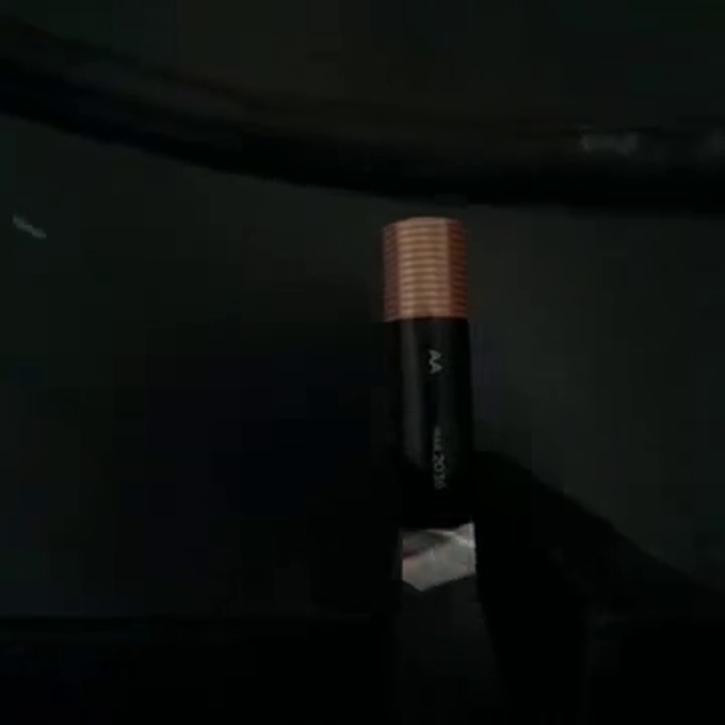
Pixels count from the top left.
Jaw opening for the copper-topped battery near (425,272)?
1.3 cm
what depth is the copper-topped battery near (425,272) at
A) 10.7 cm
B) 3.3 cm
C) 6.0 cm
A
